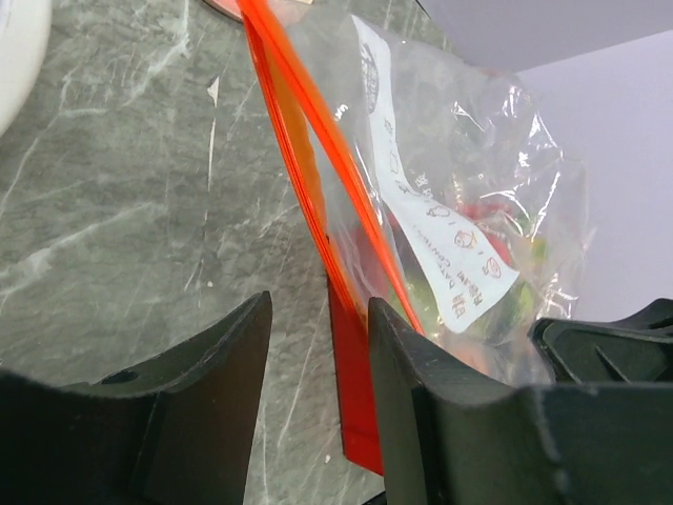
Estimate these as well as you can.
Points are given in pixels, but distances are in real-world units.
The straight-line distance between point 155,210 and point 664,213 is 29.3 in.
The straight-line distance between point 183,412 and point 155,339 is 10.3 in.
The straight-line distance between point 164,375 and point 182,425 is 0.5 in.
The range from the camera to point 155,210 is 11.9 in.
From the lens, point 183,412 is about 2.6 in away.
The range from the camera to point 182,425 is 2.6 in.
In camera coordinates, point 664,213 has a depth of 25.5 in.
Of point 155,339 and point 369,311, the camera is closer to point 369,311.
